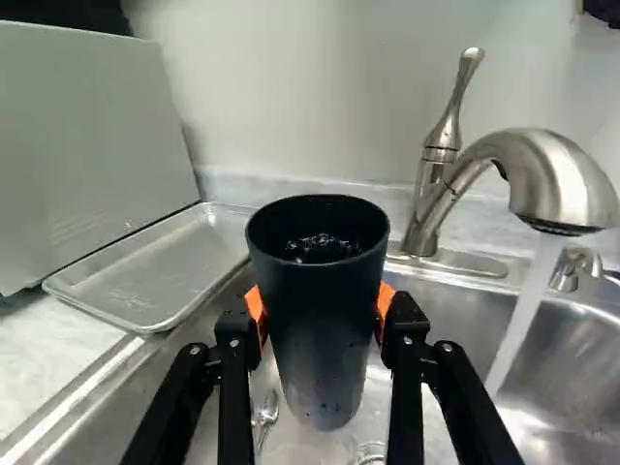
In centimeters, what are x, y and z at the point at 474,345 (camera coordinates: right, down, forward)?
(24.7, 16.7, 36.4)

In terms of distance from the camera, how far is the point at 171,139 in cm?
44.8

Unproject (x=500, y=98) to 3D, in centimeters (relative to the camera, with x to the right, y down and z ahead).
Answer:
(27.3, -21.4, 34.1)

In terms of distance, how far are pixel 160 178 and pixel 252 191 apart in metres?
0.175

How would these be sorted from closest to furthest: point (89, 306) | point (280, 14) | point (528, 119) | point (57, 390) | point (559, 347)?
point (57, 390)
point (89, 306)
point (559, 347)
point (528, 119)
point (280, 14)

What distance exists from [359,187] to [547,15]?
1.111 ft

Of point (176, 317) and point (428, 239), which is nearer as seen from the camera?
point (176, 317)

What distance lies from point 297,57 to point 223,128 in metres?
0.217

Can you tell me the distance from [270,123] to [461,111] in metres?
0.342

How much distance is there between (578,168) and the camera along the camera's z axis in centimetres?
12.7

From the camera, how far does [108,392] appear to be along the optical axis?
210 mm

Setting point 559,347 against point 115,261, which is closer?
point 559,347

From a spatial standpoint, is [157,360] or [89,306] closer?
[157,360]

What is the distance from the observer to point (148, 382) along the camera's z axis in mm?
243

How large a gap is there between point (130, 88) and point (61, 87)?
3.75 inches

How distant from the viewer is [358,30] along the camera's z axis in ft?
1.166

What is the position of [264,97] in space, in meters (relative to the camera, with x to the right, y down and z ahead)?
(-0.105, -0.279, 0.449)

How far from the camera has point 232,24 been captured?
0.405 metres

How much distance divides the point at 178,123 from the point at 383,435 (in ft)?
2.159

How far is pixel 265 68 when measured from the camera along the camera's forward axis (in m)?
0.423

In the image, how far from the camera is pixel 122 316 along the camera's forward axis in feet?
0.920

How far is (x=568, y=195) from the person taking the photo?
4.91 inches

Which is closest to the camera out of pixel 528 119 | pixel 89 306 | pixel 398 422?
pixel 398 422
